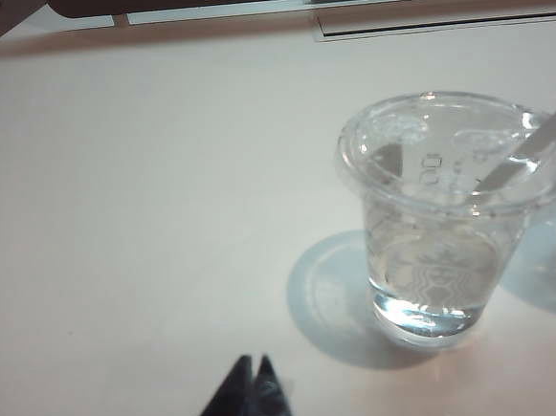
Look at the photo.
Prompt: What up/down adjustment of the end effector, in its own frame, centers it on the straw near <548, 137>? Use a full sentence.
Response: The TCP, moving up or down in the tool frame to center on the straw near <548, 137>, needs to go 2.0 cm up.

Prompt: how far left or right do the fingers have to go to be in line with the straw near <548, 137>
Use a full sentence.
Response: For the fingers to line up with the straw near <548, 137>, the hand should shift 10.3 cm to the right.

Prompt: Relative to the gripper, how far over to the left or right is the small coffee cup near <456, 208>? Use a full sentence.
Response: The sideways correction needed to align the end effector with the small coffee cup near <456, 208> is 6.7 cm to the right.

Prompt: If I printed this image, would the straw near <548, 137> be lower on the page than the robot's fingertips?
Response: No.

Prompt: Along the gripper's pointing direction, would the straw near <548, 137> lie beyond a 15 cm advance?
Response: no

